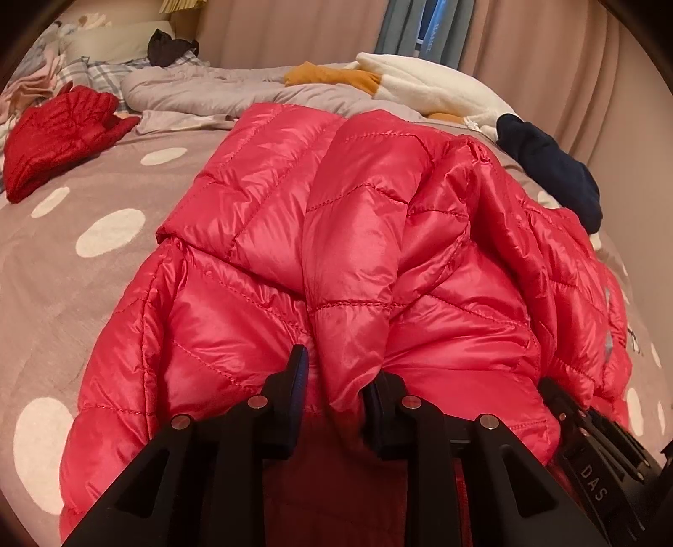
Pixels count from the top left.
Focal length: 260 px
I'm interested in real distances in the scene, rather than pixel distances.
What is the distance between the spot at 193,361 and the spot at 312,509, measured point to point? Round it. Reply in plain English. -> Taking depth into account, the spot at 193,361 and the spot at 312,509 are 0.08 m apart.
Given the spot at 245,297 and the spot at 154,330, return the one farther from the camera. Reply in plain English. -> Depth comparison of the spot at 245,297 and the spot at 154,330: the farther is the spot at 245,297.
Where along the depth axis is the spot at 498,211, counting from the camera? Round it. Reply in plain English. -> The camera sees the spot at 498,211 at a depth of 0.10 m.
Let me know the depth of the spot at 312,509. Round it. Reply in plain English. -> The camera sees the spot at 312,509 at a depth of 0.07 m.
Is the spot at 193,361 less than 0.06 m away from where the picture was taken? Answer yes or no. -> no
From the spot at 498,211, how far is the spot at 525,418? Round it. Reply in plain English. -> The actual distance between the spot at 498,211 and the spot at 525,418 is close to 0.09 m.
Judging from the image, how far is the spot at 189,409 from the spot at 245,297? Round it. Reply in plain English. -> The spot at 245,297 lies at a distance from the spot at 189,409 of about 0.05 m.
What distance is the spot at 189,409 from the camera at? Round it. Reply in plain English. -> Measured from the camera, the spot at 189,409 is 0.08 m away.
